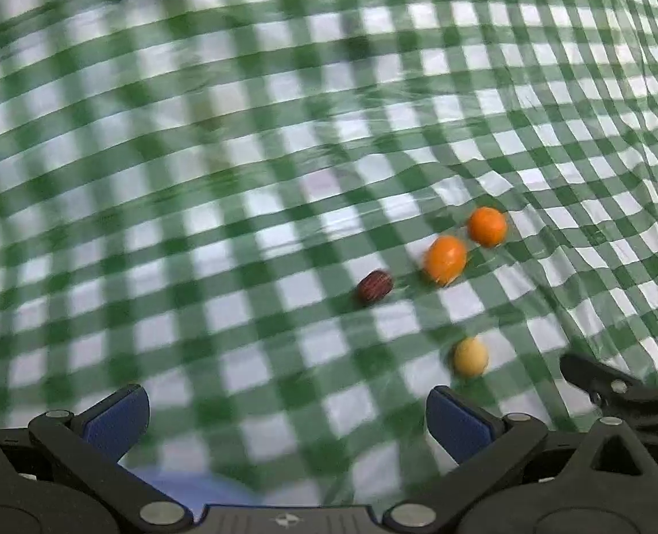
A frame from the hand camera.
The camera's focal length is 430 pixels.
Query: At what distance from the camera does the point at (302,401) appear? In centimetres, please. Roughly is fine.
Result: 28 centimetres
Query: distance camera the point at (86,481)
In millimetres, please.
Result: 60 millimetres
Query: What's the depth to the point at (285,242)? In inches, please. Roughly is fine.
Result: 15 inches
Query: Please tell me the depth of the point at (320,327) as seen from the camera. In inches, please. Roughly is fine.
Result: 13 inches
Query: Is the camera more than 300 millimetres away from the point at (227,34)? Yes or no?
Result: Yes
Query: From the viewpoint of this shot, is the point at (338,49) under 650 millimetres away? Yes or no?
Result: Yes
